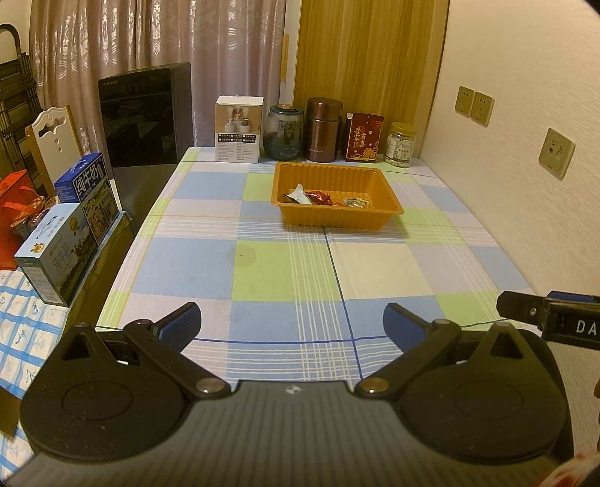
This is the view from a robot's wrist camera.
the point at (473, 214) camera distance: 70.0 cm
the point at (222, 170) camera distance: 76.1 cm
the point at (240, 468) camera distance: 3.6 cm
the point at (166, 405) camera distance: 4.9 cm
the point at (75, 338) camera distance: 6.8 cm
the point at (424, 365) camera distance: 6.6 cm
